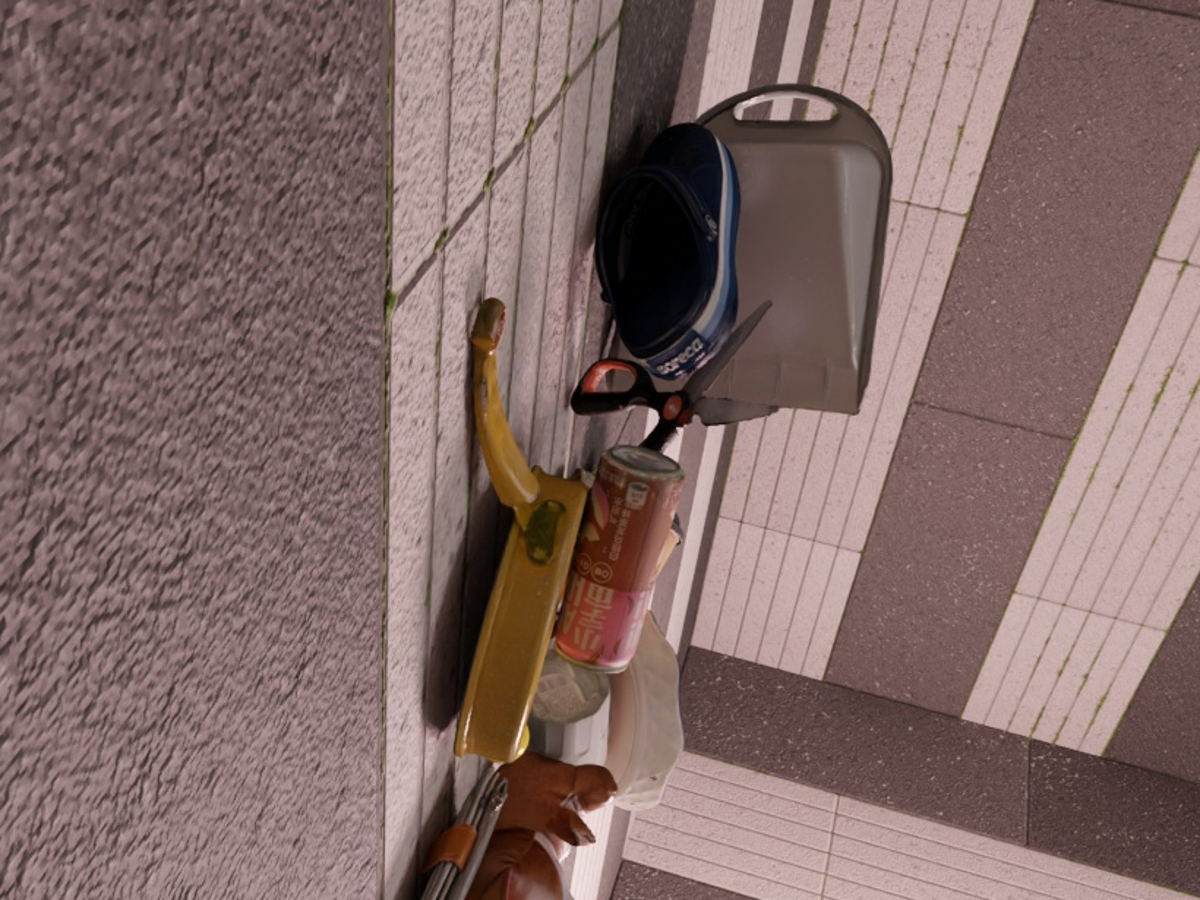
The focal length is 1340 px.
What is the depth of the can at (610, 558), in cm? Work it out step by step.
Endpoints: (648, 447), (587, 668)
True size ~ 15.4 cm
Apparent size = sqrt((648 - 587)**2 + (668 - 447)**2) = 229 px
Depth = focal length * true size / apparent size = 1340 * 15.4 / 229 = 90.1 cm
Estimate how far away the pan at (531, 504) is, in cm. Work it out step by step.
Endpoints: (502, 302), (487, 761)
True size ~ 28.3 cm
Apparent size = sqrt((502 - 487)**2 + (761 - 302)**2) = 459 px
Depth = focal length * true size / apparent size = 1340 * 28.3 / 459 = 82.6 cm
